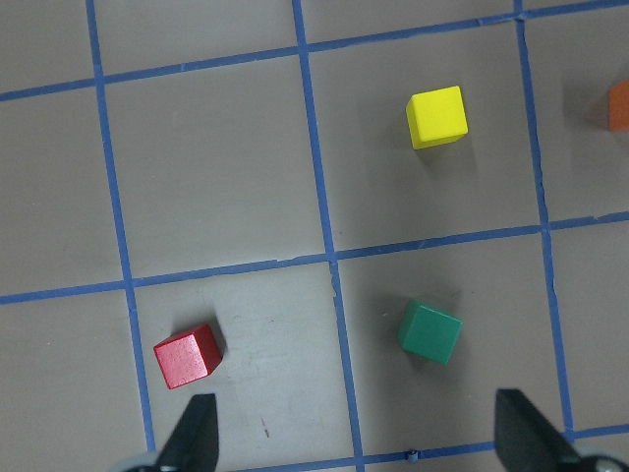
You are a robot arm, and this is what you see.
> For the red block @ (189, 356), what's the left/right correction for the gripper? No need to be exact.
15 centimetres left.
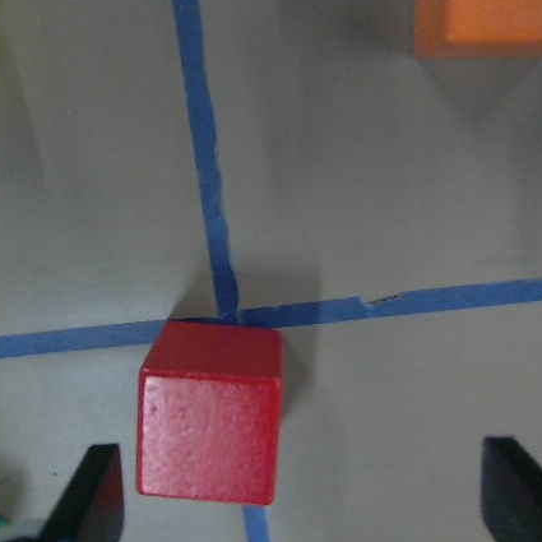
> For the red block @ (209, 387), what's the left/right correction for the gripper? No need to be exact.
3 centimetres left.
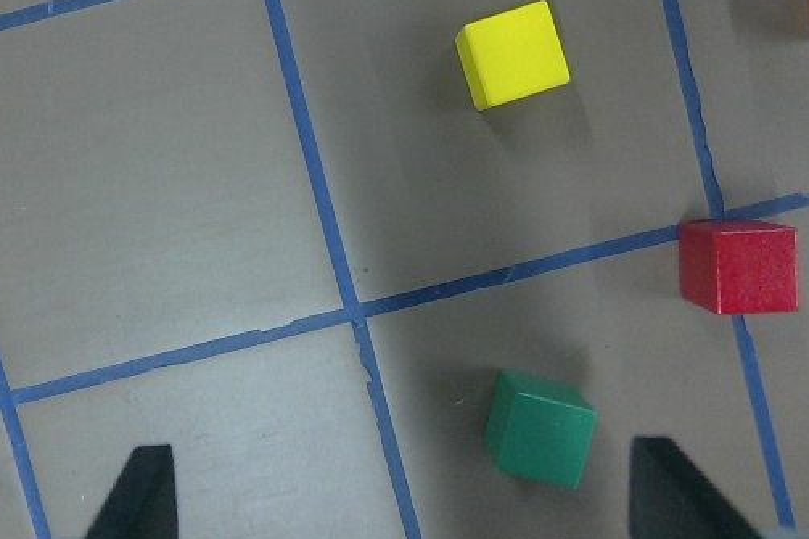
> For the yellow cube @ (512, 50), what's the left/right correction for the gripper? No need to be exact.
8 centimetres right.
